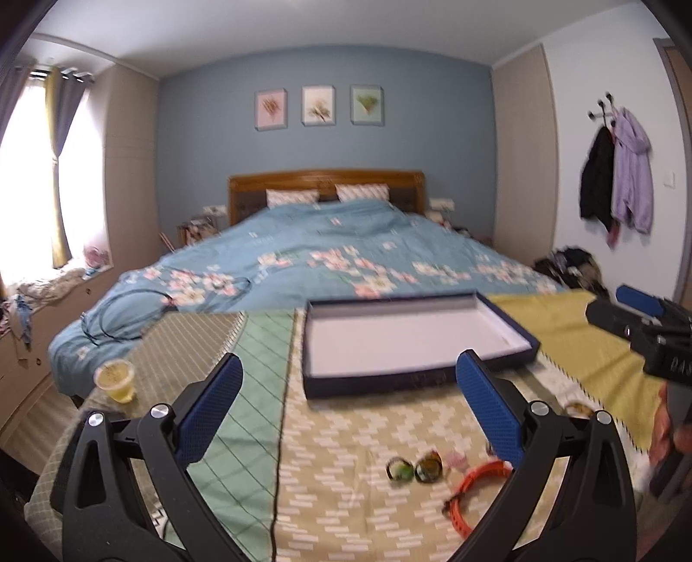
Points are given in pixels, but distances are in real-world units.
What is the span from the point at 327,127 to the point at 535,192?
197.7cm

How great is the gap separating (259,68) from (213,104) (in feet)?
1.945

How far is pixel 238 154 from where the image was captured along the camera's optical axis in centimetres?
221.3

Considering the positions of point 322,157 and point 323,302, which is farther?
point 322,157

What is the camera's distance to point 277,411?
23.4 cm

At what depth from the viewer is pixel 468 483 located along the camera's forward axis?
0.147m

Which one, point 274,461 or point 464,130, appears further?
point 464,130

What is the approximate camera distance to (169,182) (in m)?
2.230

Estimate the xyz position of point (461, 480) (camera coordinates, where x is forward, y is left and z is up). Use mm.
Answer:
(152, -90, -161)

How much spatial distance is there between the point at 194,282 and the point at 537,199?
97.82 inches

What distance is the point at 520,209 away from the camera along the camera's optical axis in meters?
2.071

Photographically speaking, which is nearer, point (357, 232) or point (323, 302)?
point (323, 302)

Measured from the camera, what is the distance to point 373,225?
1814mm

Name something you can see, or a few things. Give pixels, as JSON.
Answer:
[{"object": "shallow dark blue box", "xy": [510, 346]}, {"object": "blue floral quilt", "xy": [329, 255]}, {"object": "orange bracelet", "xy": [475, 476]}]

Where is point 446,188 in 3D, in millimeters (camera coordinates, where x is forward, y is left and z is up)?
(2419, -970, 898)

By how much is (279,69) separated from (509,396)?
2.901 meters

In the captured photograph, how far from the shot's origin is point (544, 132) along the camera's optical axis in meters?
1.515

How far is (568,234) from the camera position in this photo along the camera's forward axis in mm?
1487
